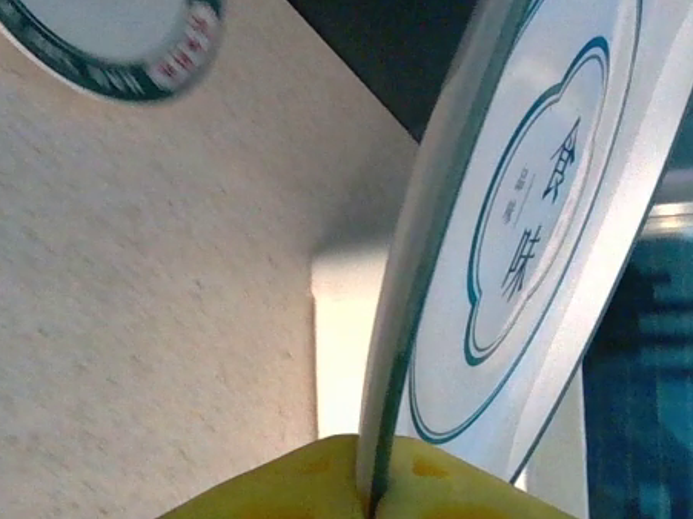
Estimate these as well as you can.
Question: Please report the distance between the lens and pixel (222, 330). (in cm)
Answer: 40.7

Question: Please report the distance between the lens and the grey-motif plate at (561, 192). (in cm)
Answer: 15.3

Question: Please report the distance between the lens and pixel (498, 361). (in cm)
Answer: 16.4

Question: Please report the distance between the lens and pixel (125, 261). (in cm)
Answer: 34.1

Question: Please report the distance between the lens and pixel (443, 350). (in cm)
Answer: 12.4

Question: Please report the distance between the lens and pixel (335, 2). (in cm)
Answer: 49.4

